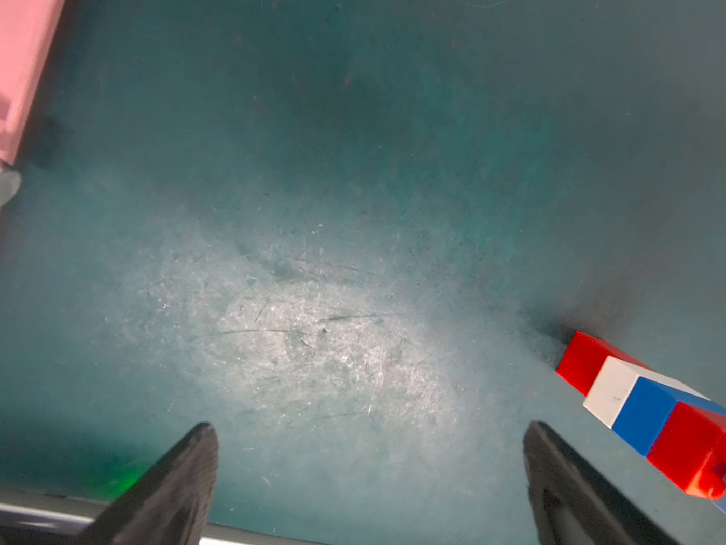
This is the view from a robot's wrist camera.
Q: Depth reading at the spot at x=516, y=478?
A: roughly 259mm
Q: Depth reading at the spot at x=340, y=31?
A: roughly 158mm
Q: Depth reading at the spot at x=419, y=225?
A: roughly 192mm
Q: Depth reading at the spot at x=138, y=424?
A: roughly 191mm
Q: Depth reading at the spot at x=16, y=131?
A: roughly 136mm
